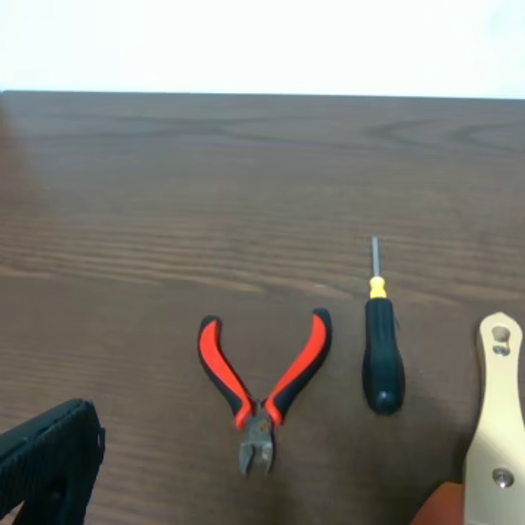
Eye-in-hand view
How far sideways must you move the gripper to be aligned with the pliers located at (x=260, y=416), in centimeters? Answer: left: 3.9
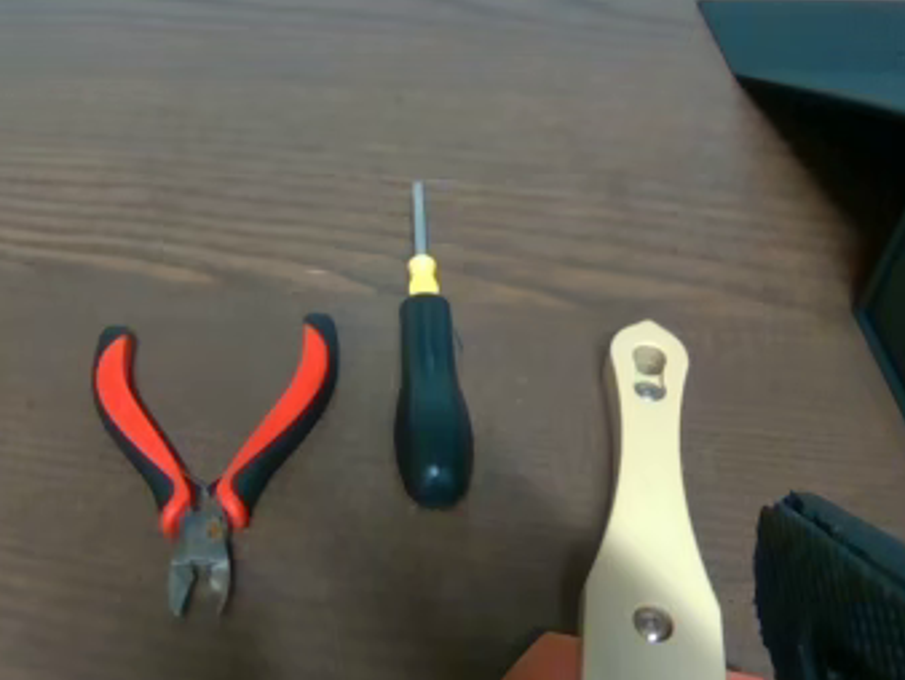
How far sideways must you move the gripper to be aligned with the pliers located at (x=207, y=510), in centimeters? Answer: left: 3.9
